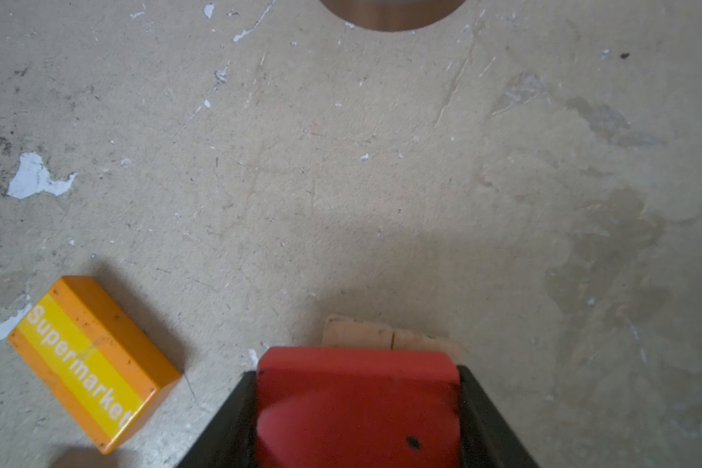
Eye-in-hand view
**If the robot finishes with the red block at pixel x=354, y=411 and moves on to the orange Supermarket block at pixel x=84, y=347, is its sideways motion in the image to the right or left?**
left

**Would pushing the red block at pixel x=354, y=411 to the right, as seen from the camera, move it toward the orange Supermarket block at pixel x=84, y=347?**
no

